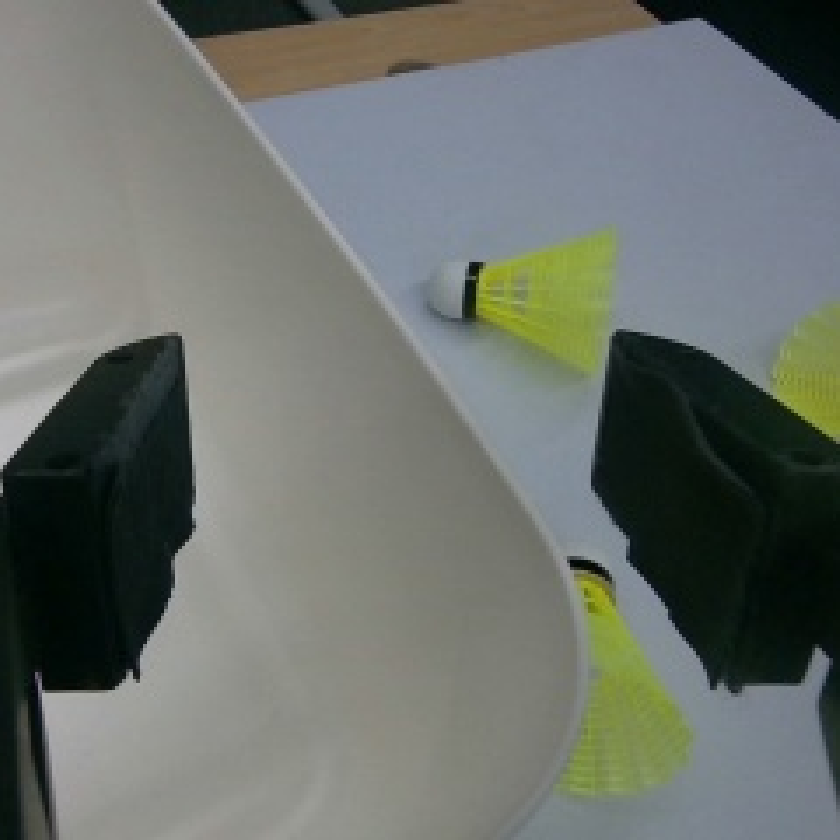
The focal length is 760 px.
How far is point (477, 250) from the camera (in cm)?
39.7
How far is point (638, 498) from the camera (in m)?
0.095
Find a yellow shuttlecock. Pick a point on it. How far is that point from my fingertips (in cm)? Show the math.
Where the fingertips would meet: pixel (376, 387), depth ≈ 10.8 cm
Yellow shuttlecock: pixel (537, 292), depth ≈ 32.7 cm
Ahead = object depth - fingertip depth = 32.7 - 10.8 = 21.9 cm
Right of the fingertips ≈ 7.9 cm
Down from the fingertips ≈ -5.1 cm
Straight-line distance = sqrt(ahead^2 + right^2 + down^2) = sqrt(21.9^2 + 7.9^2 + (-5.1)^2) = 23.8 cm
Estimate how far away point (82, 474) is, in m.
0.073
